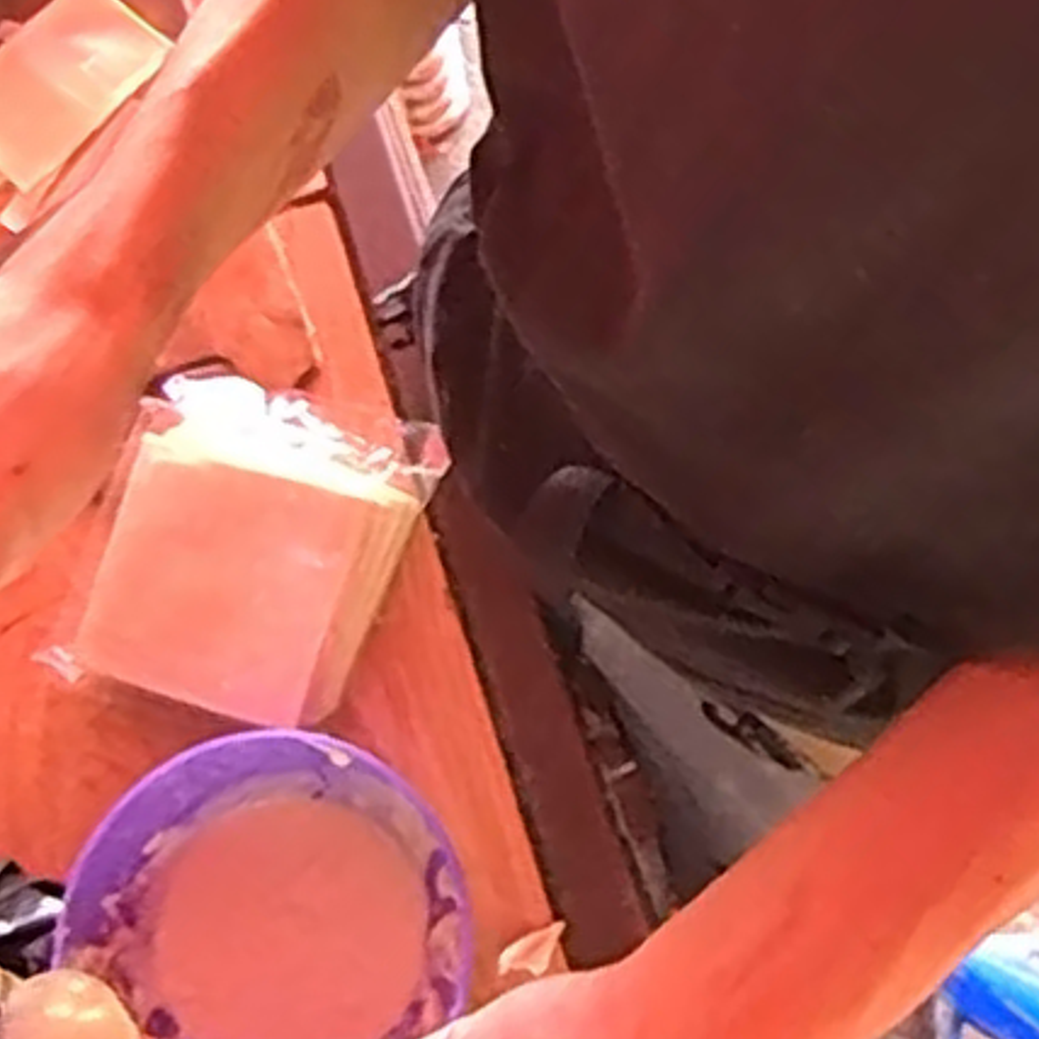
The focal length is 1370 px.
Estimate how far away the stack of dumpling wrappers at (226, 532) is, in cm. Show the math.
Endpoints: (307, 402), (193, 711)
Actual size ~ 14.4 cm
Size in the image = sqrt((307 - 193)**2 + (711 - 402)**2) = 329 px
Depth = focal length * actual size / size in the image = 1370 * 14.4 / 329 = 60.0 cm
